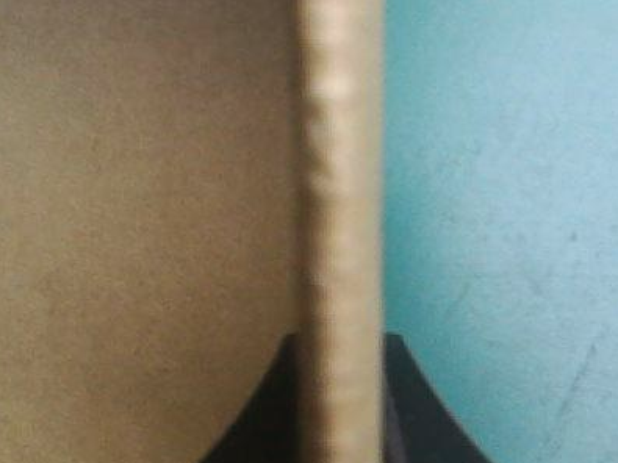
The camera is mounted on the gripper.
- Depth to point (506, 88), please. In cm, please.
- 29 cm
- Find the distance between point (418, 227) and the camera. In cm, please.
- 28 cm
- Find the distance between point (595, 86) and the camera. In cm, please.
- 28 cm
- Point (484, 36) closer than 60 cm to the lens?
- yes
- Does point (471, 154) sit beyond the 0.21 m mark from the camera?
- yes
